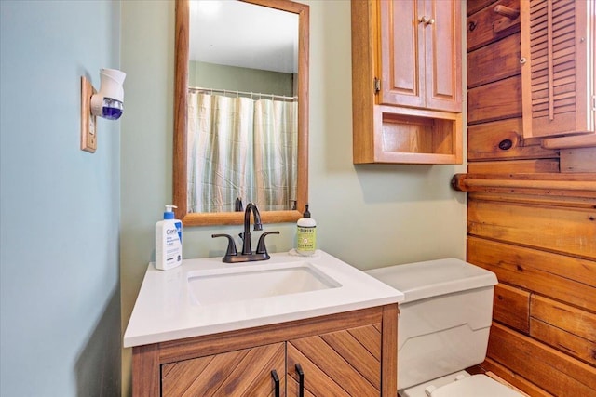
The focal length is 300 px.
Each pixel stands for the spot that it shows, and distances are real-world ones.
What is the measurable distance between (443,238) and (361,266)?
1.67 ft

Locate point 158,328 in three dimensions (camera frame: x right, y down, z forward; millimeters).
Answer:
(-285, 267, 613)

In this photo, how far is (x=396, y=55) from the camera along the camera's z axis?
1220 millimetres

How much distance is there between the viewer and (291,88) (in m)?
1.25

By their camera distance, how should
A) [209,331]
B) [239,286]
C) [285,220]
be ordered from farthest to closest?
1. [285,220]
2. [239,286]
3. [209,331]

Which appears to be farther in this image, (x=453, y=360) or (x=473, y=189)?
(x=473, y=189)

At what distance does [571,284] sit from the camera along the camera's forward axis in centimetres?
115

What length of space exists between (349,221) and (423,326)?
503 mm

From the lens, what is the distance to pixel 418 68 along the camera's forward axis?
1256mm

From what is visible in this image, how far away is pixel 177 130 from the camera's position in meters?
1.10

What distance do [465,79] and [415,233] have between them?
0.86 meters

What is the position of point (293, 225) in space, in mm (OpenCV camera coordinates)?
(-18, 115, 1272)

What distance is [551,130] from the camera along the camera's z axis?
3.76 ft

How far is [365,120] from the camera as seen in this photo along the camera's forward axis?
1.27m

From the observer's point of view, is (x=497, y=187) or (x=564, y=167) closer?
(x=564, y=167)

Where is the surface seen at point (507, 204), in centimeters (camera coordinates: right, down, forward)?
(98, 3, 140)

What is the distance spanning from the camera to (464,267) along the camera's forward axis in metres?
1.34

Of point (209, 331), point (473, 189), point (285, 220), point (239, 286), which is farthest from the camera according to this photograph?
point (473, 189)

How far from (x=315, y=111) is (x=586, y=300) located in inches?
49.5

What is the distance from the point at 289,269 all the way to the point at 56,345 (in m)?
0.69

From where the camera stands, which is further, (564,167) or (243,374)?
(564,167)

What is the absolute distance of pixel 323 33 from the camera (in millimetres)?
1308

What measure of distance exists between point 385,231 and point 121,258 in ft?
3.63
